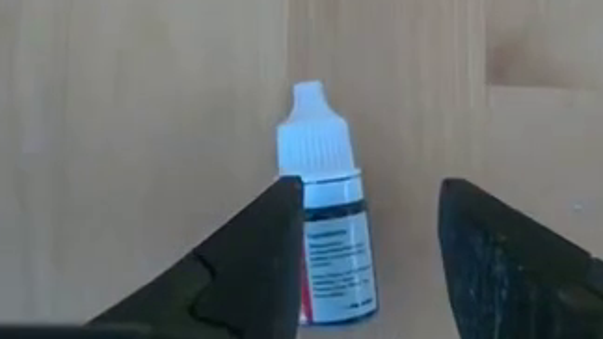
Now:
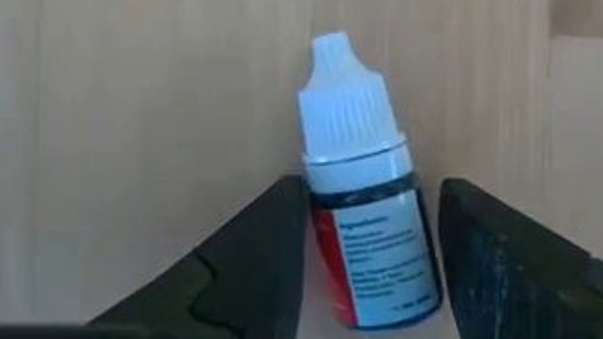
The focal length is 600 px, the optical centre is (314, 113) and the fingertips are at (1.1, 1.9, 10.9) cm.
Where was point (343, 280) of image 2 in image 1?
[305, 282]
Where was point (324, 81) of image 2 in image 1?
[300, 118]
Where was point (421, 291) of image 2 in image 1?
[365, 295]
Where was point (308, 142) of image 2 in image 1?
[281, 167]
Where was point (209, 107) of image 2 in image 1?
[203, 141]
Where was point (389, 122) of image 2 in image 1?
[348, 156]
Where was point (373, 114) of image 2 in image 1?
[335, 148]
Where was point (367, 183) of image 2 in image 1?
[329, 203]
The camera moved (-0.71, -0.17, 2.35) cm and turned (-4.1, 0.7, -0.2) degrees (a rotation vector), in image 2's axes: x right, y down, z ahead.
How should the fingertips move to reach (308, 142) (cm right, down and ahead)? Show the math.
Match in image 1: (281, 167)
Lens distortion: small
Corrected for the turn = (281, 167) rotated by (4.1, -0.7, 0.2) degrees = (274, 124)
Parallax in x = 274 - 308 = -34 px
Pixels from centre = 274 - 314 = -40 px
Depth = (focal length * move right - pixels from centre * move ahead) / parallax = (600 * (-0.71) - (-40) * 2.35) / (-34) = (-426 - (-94)) / (-34) = -332 / (-34) = 9.8 cm
Right of the camera = (x - centre x) * depth / focal length = (308 - 314) * 9.8 / 600 = -0.1 cm
Down from the camera = (y - centre y) * depth / focal length = (142 - 113) * 9.8 / 600 = 0.5 cm
Offset = (right, down, depth) - fingertips = (-0.1, 0.5, 9.8) - (1.1, 1.9, 10.9) = (-1.2, -1.4, -1.1) cm
Would the fingertips close on that exact spot? maybe
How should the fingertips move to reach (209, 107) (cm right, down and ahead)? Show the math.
Match in image 1: (203, 141)
Lens distortion: small
Corrected for the turn = (203, 141) rotated by (4.1, -0.7, 0.2) degrees = (195, 98)
Parallax in x = 195 - 209 = -14 px
Pixels from centre = 195 - 314 = -119 px
Depth = (focal length * move right - pixels from centre * move ahead) / parallax = (600 * (-0.71) - (-119) * 2.35) / (-14) = (-426 - (-279.65)) / (-14) = -146.35 / (-14) = 10.5 cm
Right of the camera = (x - centre x) * depth / focal length = (209 - 314) * 10.5 / 600 = -1.8 cm
Down from the camera = (y - centre y) * depth / focal length = (107 - 113) * 10.5 / 600 = -0.1 cm
Offset = (right, down, depth) - fingertips = (-1.8, -0.1, 10.5) - (1.1, 1.9, 10.9) = (-2.9, -2.0, -0.4) cm
Would the fingertips close on that exact spot? no
